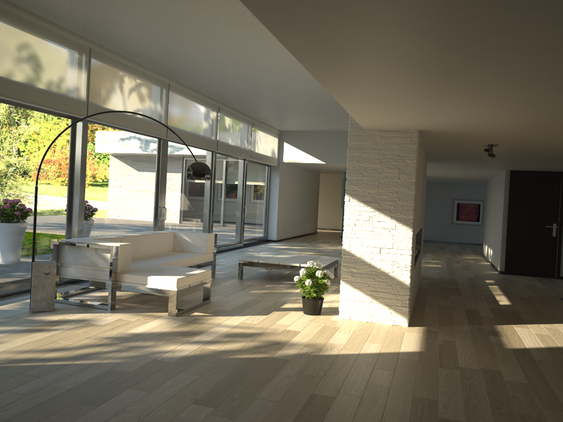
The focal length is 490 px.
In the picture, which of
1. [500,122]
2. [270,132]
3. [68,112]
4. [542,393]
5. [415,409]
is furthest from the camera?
[270,132]

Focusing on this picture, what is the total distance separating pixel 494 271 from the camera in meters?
9.54

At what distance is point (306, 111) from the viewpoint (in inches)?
400

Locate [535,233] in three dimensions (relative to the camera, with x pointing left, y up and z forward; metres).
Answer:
(-4.68, -0.53, 9.00)

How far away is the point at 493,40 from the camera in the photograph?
2.16 metres

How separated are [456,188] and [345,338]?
13.1 metres

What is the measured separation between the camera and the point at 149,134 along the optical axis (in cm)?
742

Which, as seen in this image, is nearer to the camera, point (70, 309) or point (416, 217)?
point (70, 309)

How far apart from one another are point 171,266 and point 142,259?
2.03ft

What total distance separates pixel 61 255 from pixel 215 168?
15.9 ft

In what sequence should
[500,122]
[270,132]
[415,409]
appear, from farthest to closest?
[270,132], [500,122], [415,409]

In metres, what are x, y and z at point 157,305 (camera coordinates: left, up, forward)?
(1.32, -1.08, 5.18)

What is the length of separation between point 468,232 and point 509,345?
1244 cm

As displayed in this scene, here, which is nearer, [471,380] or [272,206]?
[471,380]

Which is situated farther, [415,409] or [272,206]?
[272,206]

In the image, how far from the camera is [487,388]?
3277 mm

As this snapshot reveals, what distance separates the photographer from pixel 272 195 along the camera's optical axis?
13.4 m

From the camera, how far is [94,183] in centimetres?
642

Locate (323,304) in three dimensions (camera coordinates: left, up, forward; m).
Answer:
(-0.48, -1.16, 5.66)

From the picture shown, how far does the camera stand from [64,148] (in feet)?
19.6

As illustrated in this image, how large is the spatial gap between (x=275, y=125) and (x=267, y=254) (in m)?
5.41

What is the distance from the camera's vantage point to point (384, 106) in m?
3.75

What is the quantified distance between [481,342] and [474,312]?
1284 millimetres
